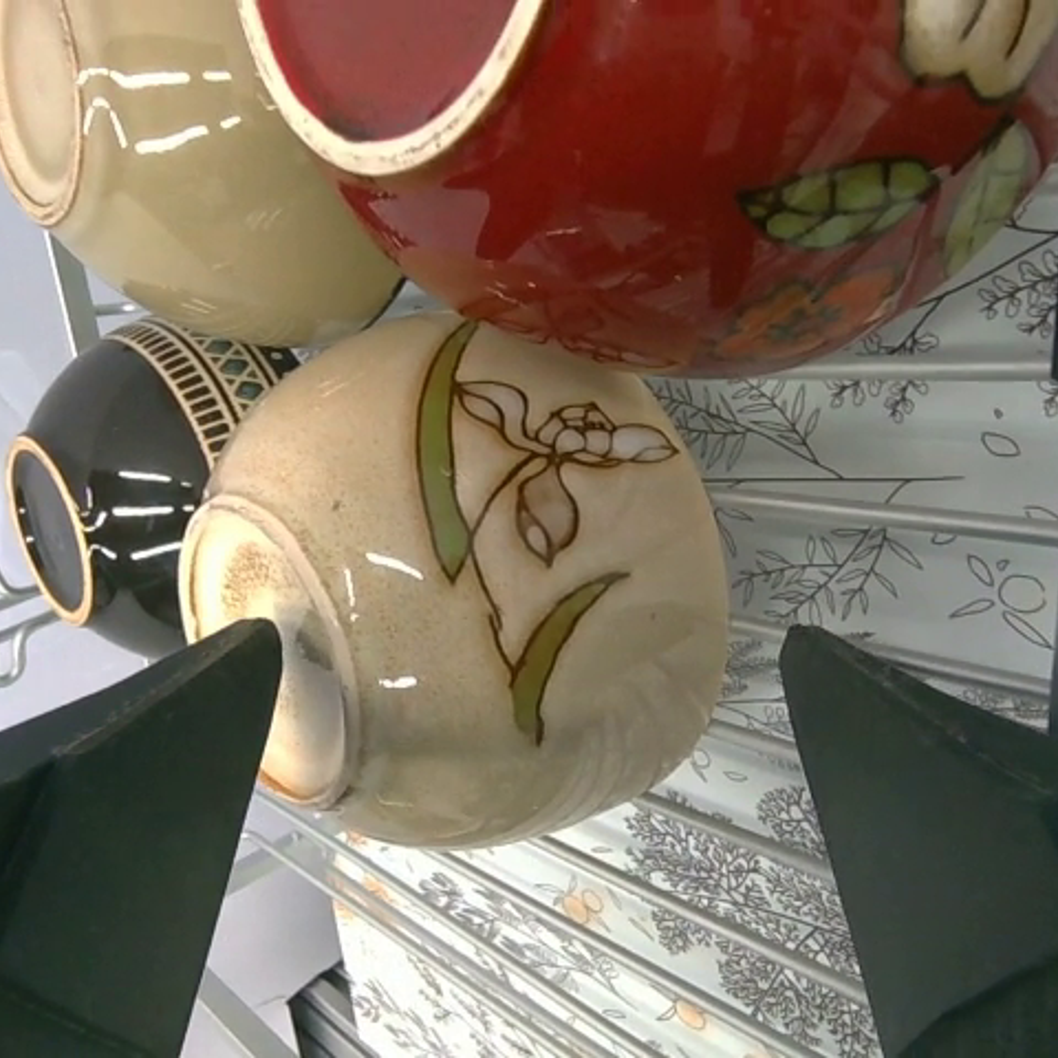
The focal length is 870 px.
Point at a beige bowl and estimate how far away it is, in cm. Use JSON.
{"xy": [463, 516], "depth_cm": 13.4}
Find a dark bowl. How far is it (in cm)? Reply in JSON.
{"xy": [111, 457], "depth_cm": 21.4}
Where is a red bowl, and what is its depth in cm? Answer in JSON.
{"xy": [671, 186], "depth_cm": 8.7}
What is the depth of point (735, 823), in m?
0.230
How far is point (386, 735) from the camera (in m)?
0.137
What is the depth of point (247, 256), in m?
0.173
